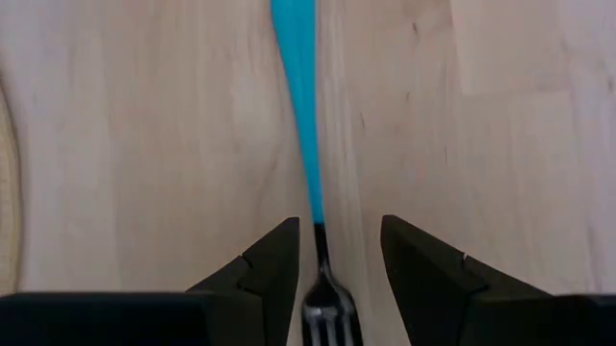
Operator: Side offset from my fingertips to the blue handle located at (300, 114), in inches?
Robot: Left 0.6 in
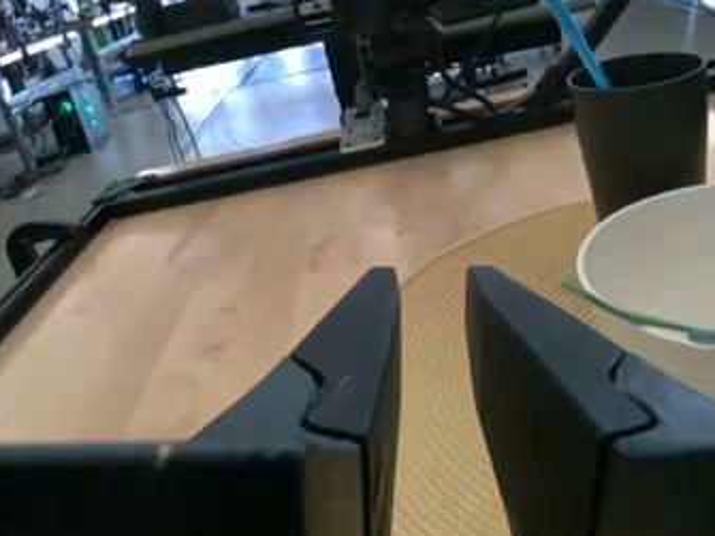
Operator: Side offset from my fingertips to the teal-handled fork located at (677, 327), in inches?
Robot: Right 4.6 in
